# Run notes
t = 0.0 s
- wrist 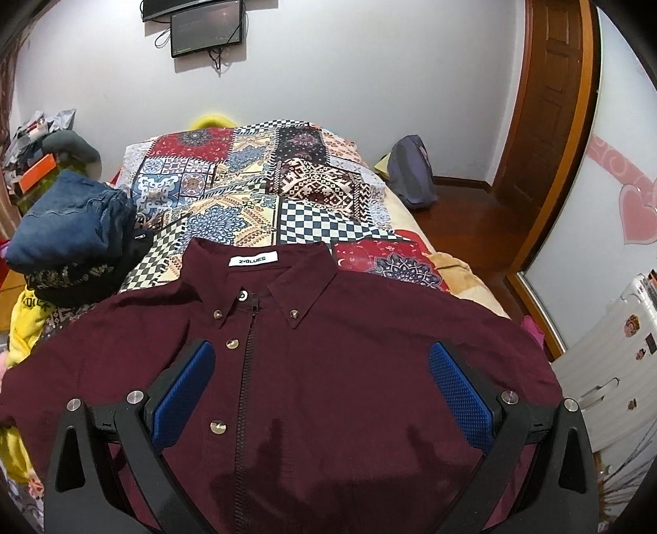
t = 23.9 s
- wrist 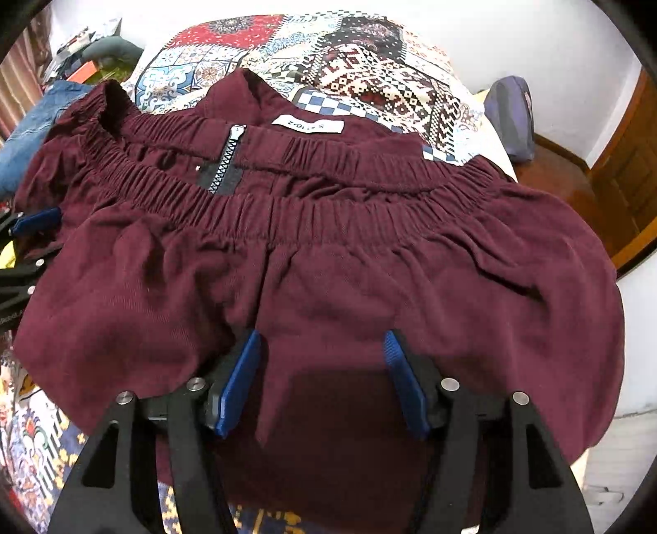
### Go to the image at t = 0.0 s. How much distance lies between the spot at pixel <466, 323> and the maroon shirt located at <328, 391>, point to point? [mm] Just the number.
194

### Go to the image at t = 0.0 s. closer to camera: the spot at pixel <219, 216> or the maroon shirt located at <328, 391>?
maroon shirt located at <328, 391>

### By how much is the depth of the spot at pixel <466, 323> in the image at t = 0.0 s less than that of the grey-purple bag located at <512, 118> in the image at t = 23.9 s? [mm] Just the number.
554

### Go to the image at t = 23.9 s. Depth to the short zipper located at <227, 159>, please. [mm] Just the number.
156

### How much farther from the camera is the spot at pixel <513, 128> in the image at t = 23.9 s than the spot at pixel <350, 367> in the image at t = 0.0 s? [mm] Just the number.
620

